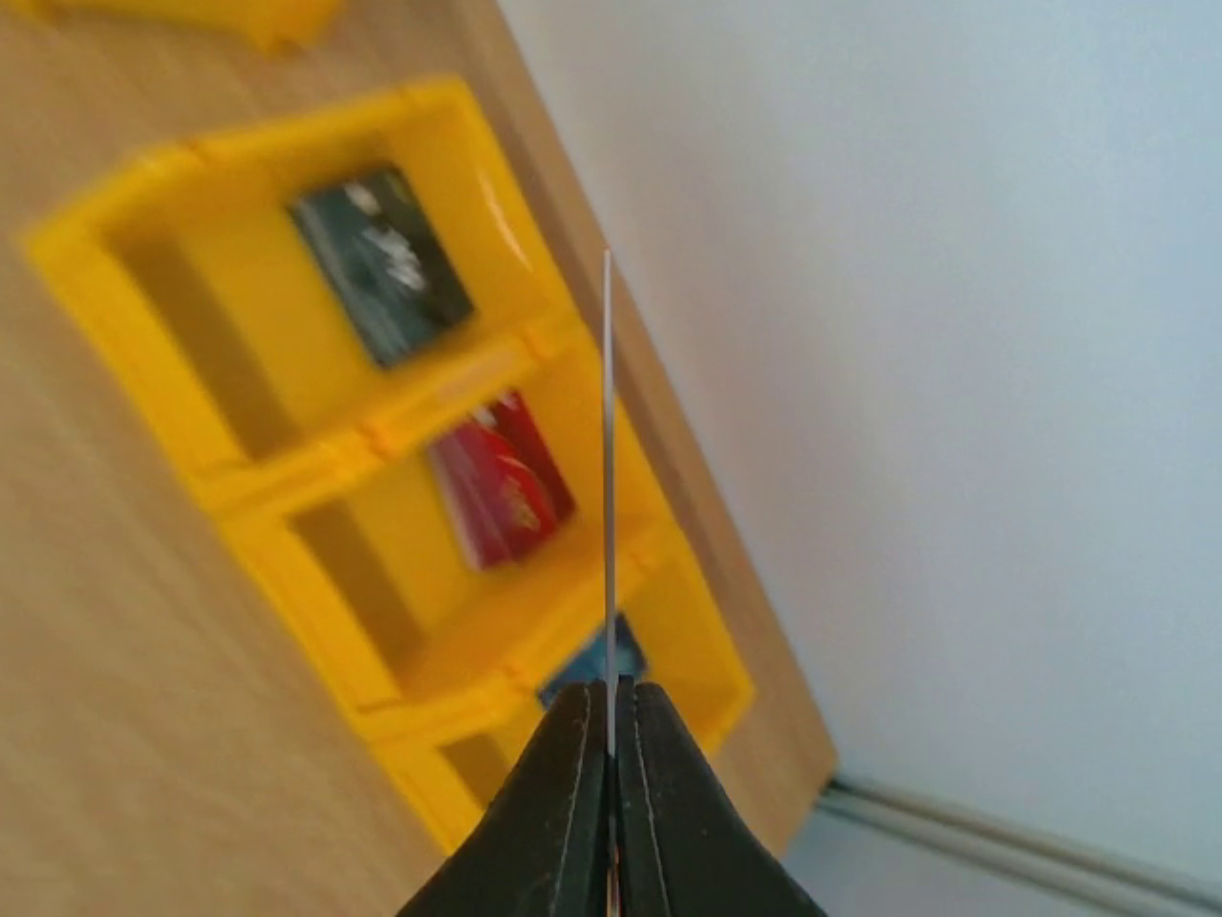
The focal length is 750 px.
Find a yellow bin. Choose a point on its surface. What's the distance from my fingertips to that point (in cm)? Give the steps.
Where the fingertips would meet: pixel (610, 719), depth ≈ 9.5 cm
Yellow bin: pixel (180, 262), depth ≈ 31.8 cm
Ahead = object depth − fingertip depth = 31.8 − 9.5 = 22.3 cm
Right of the fingertips ≈ -18.2 cm
Down from the fingertips ≈ -11.5 cm
Total distance = √(ahead² + right² + down²) = √(22.3² + (-18.2)² + (-11.5)²) = 31.0 cm
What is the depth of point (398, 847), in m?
0.37
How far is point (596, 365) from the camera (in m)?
0.37
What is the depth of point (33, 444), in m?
0.28
